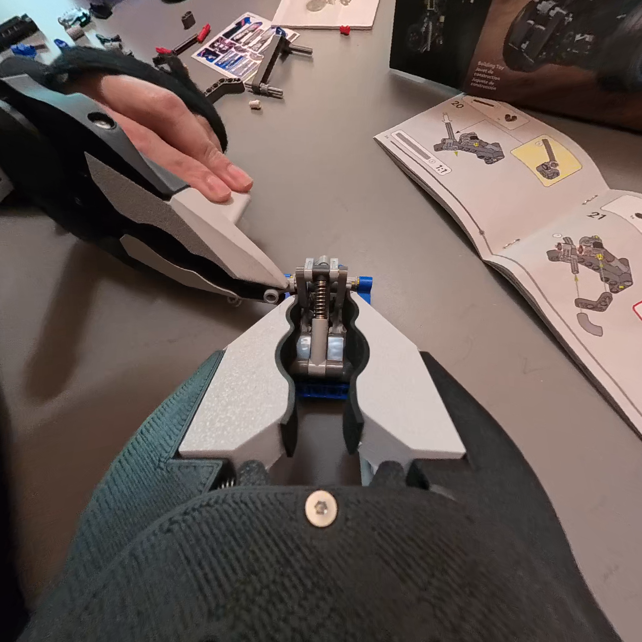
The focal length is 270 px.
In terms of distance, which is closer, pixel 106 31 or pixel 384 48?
pixel 384 48

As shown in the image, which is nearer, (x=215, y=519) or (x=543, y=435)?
(x=215, y=519)

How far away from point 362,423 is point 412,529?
2.5 centimetres

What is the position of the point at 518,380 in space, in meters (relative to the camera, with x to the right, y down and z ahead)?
(0.113, 0.034, 0.154)

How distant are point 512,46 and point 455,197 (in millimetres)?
112

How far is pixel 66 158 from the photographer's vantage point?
0.402ft

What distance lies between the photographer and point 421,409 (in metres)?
0.073

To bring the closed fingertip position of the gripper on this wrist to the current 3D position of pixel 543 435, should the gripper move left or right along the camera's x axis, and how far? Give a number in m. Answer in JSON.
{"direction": "right", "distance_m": 0.120}

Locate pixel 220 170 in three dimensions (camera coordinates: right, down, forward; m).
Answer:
(-0.055, -0.083, 0.148)

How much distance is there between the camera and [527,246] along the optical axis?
171mm

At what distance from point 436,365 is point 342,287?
0.058 metres

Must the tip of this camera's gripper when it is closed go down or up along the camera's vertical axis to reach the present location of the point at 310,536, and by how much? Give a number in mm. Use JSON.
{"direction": "down", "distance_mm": 51}

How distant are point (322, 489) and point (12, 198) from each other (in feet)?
1.186

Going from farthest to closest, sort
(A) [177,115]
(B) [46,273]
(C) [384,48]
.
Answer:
(C) [384,48], (B) [46,273], (A) [177,115]

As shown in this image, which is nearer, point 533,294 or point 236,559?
point 236,559

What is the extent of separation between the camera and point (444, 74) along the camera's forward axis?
219mm

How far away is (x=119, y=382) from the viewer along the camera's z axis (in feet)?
0.583

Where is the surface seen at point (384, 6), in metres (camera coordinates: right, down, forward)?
(0.064, -0.318, 0.272)

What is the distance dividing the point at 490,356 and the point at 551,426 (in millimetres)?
46

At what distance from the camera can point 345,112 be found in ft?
0.764

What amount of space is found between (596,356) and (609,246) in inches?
2.68

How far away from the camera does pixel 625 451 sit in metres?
0.139

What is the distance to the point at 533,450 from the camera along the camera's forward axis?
14.3 cm

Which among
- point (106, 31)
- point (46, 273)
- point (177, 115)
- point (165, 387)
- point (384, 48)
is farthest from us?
point (106, 31)

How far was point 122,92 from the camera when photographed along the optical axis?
133 mm

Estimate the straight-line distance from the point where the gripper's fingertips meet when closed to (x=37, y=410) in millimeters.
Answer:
201

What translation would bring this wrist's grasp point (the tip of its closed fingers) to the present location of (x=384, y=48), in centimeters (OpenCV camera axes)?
(5.9, -24.1, 10.0)
